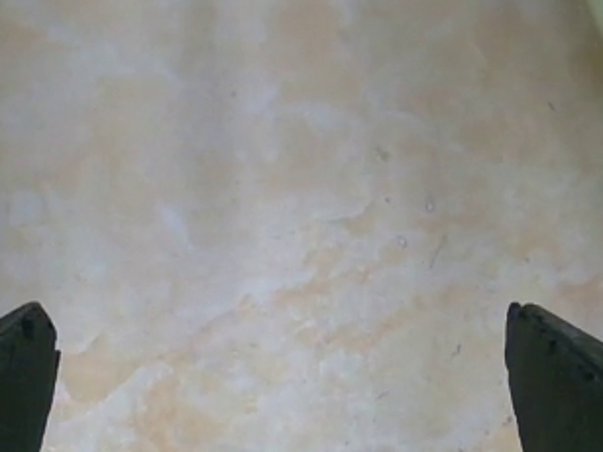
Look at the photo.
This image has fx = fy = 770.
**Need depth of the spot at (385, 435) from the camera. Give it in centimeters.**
40.2 centimeters, roughly.

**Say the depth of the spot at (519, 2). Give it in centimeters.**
41.3 centimeters or so.

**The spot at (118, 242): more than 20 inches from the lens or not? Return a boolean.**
false

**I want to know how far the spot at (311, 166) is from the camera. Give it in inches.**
14.9 inches.

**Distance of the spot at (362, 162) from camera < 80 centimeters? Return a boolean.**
true

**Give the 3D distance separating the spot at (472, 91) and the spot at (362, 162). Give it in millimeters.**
Somewhere around 74 millimeters.

